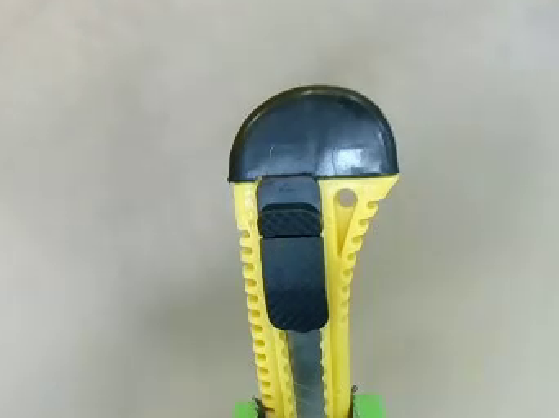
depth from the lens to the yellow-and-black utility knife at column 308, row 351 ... 5 inches
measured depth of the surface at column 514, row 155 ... 9 inches
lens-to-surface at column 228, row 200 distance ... 9 inches
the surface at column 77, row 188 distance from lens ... 9 inches
